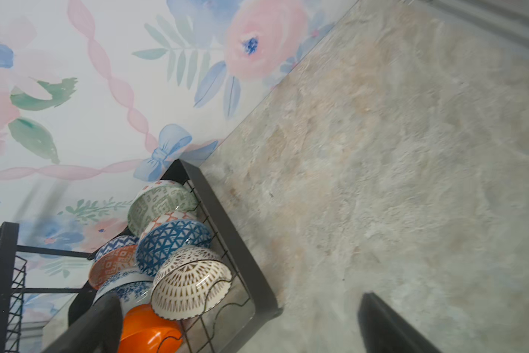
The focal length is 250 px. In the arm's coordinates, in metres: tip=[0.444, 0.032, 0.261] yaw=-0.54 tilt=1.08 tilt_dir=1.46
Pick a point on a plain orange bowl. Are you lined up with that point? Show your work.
Plain orange bowl: pixel (153, 349)
Spot straight below the gripper: (378, 302)
Offset right in the picture ≈ -0.334 m
Offset up in the picture ≈ -0.061 m
Picture right, in the arm's axes = (cos(yaw), sin(yaw)) = (cos(-0.54), sin(-0.54)) = (0.858, -0.514)
Picture up, in the arm's axes = (-sin(yaw), cos(yaw)) = (0.514, 0.858)
Move = offset right × picture right + offset up × picture up = -0.334 × (0.858, -0.514) + (-0.061) × (0.514, 0.858) = (-0.318, 0.119) m
Goal = tip + move = (0.444, 0.032) + (-0.318, 0.119) = (0.126, 0.151) m
Length of the move = √((-0.318)² + 0.119²) = 0.340 m
Lined up (within 0.02 m)? 0.340 ≥ 0.02, so no
